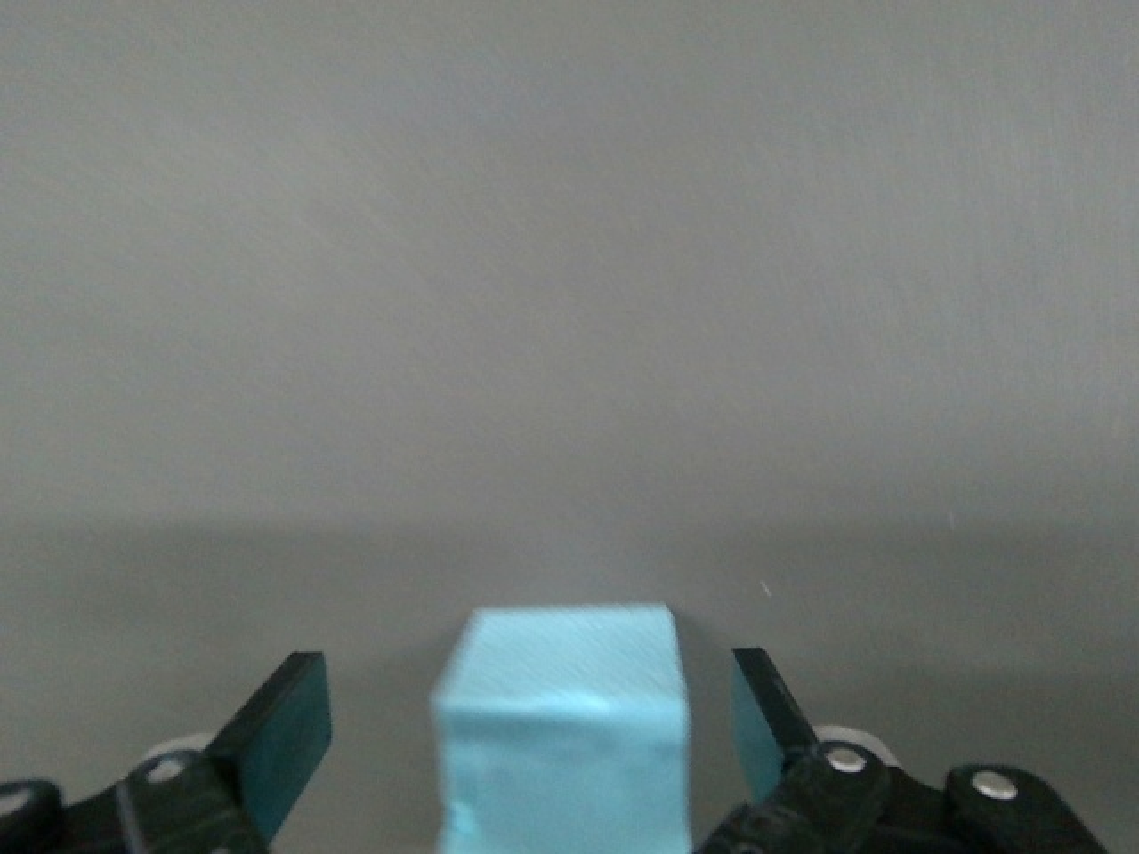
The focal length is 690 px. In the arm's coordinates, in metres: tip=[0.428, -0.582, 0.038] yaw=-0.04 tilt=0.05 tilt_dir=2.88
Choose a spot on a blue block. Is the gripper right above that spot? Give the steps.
Blue block: pixel (561, 737)
Spot straight below the gripper: (531, 695)
Error right in the picture ≈ 0.007 m
Error up in the picture ≈ -0.006 m
Picture right, in the arm's axes = (cos(yaw), sin(yaw)) = (cos(-0.04), sin(-0.04)) = (0.999, -0.040)
Picture up, in the arm's axes = (-sin(yaw), cos(yaw)) = (0.040, 0.999)
Move = error right × picture right + error up × picture up = 0.007 × (0.999, -0.040) + (-0.006) × (0.040, 0.999) = (0.007, -0.006) m
Target = tip + move = (0.428, -0.582) + (0.007, -0.006) = (0.435, -0.588) m
Length of the move = √(0.007² + (-0.006)²) = 0.009 m
Lined up (within 0.02 m)? 0.009 < 0.02, so yes
